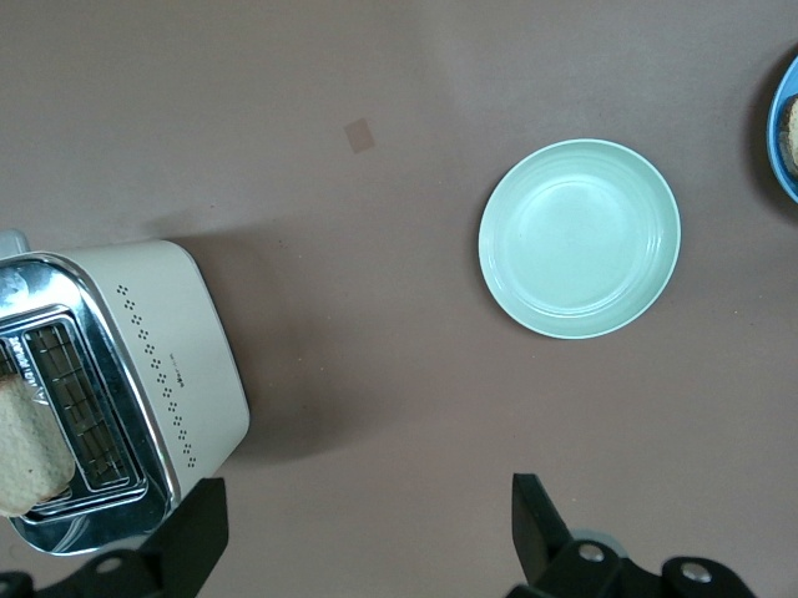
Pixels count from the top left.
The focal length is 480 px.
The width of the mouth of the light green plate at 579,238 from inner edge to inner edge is 18.5 cm.
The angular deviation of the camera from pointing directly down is 11 degrees.
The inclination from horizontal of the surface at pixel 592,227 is 1 degree.
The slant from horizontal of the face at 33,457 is 38 degrees.
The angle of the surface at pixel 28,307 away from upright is 84 degrees.
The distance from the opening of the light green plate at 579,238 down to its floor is 1.3 cm.
